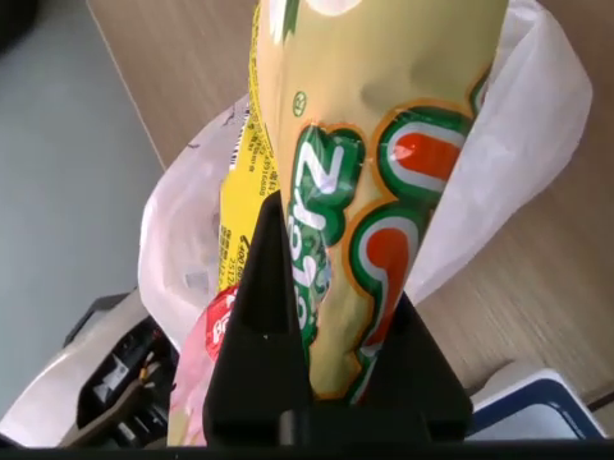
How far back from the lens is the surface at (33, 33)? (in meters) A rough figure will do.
1.47
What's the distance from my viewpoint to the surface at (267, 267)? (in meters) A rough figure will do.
0.09
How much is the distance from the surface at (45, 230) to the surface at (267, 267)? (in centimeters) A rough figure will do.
143
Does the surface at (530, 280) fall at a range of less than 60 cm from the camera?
Yes.
